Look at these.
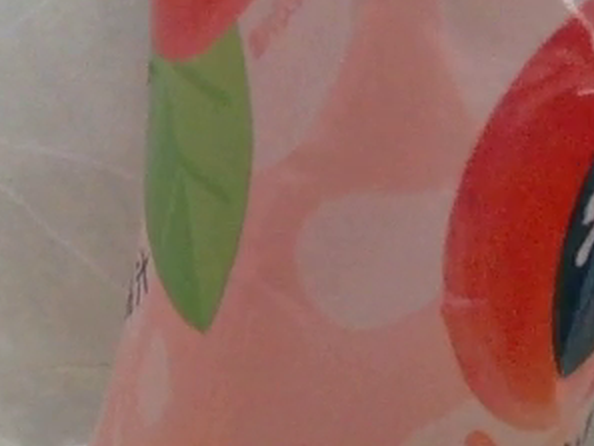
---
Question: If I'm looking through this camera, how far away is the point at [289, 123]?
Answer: 5.8 centimeters

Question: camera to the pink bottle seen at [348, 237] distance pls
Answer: 5.9 centimeters

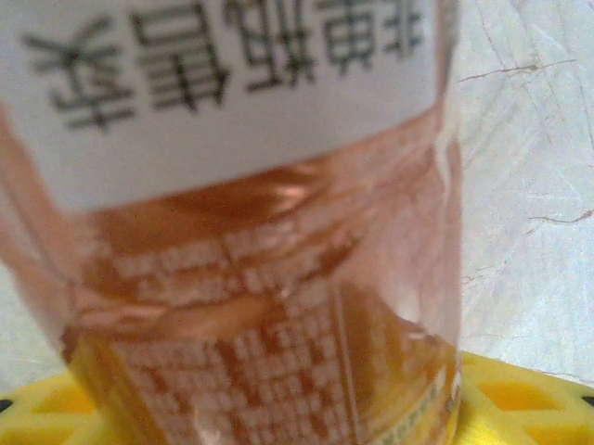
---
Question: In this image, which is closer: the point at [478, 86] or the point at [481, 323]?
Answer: the point at [478, 86]

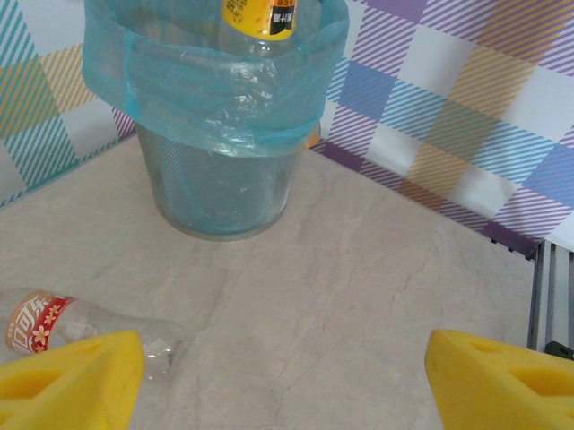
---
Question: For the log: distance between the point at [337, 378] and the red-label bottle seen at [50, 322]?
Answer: 30.8 centimeters

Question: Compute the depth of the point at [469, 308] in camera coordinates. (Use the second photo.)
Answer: 11.5 centimeters

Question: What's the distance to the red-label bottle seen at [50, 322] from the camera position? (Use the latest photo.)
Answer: 34.0 centimeters

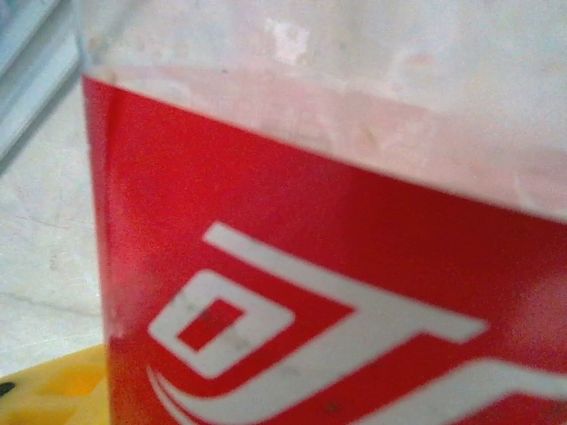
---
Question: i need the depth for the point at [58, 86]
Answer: 14.1 centimeters

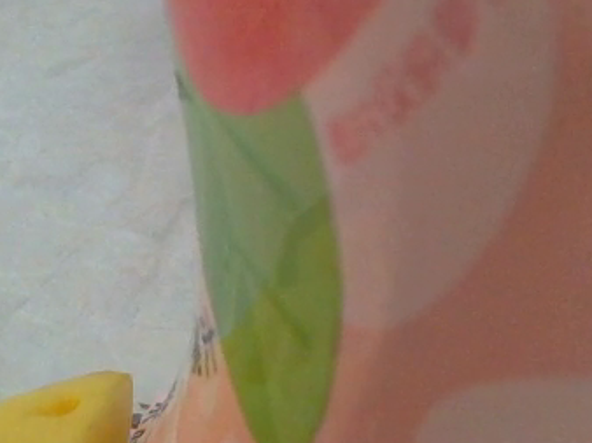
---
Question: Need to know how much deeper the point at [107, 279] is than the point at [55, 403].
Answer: 35.1 centimeters

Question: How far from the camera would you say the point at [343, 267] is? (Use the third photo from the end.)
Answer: 51.3 centimeters

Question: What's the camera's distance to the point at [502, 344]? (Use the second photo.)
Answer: 12.3 centimeters

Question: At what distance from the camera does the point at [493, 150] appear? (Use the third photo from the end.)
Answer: 57.9 centimeters

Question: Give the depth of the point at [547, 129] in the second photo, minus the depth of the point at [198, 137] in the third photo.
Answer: -21.8 centimeters

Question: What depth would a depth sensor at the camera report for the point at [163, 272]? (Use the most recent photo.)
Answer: 44.1 centimeters

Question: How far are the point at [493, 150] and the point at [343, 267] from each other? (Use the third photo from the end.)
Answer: 32.6 centimeters

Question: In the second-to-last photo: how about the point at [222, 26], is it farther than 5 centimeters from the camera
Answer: yep

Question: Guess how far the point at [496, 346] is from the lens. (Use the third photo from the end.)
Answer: 7.9 centimeters

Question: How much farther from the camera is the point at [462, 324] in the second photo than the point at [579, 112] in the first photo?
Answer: 6.0 centimeters

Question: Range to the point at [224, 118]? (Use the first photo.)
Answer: 6.0 centimeters

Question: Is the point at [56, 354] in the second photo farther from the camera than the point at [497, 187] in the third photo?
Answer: nope

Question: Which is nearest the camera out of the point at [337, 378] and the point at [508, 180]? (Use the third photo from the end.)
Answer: the point at [337, 378]

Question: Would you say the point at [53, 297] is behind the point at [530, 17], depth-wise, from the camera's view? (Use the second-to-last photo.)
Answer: yep

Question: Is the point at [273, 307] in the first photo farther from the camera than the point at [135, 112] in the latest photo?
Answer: nope

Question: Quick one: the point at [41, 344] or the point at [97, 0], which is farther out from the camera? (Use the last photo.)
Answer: the point at [97, 0]

